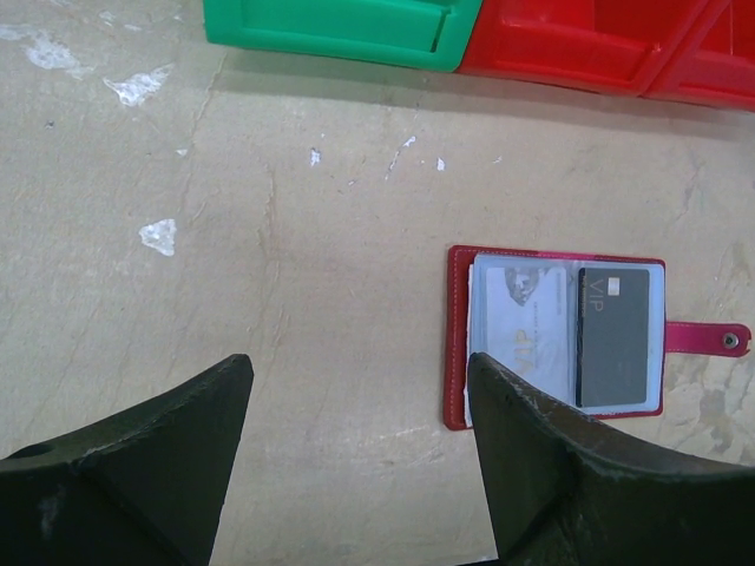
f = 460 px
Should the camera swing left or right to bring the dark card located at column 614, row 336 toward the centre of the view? right
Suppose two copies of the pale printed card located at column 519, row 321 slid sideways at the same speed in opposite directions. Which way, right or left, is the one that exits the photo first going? right
